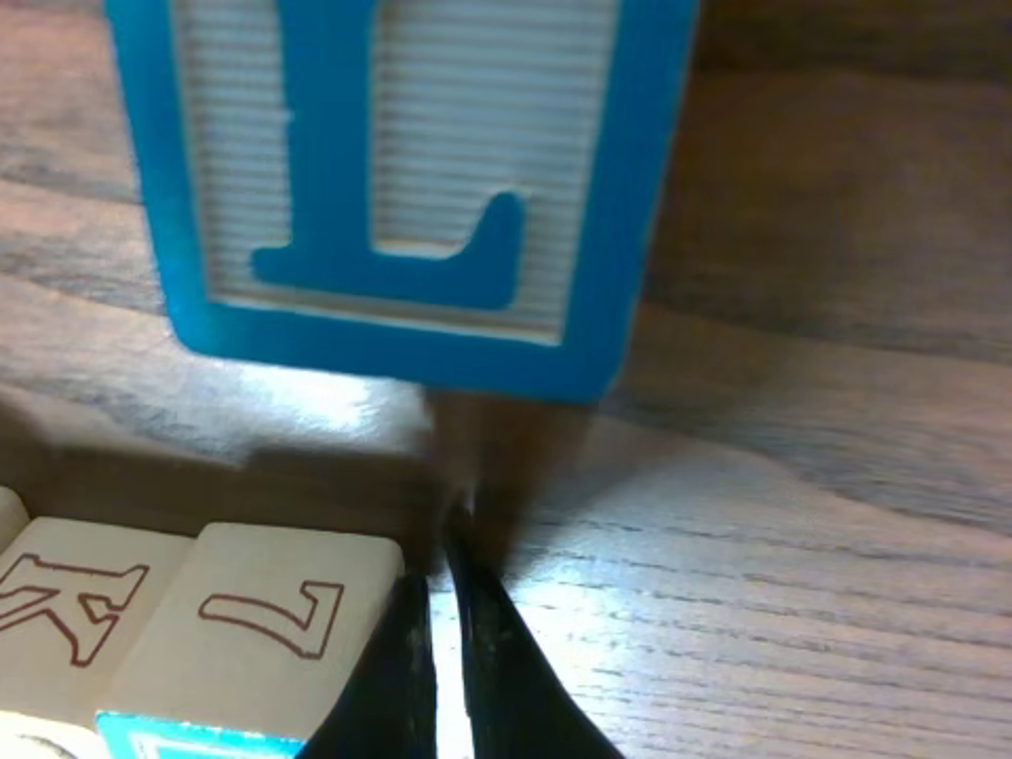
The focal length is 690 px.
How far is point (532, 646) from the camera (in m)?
0.07
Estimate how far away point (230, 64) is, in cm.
3.6
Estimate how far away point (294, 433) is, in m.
0.09
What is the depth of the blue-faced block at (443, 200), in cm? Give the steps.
Real size ≈ 3.0 cm
Endpoints: (144, 200), (654, 200)
Apparent size = 654 - 144 = 510 px
Depth = focal length · real size / apparent size = 690 · 3.0 / 510 = 4.1 cm
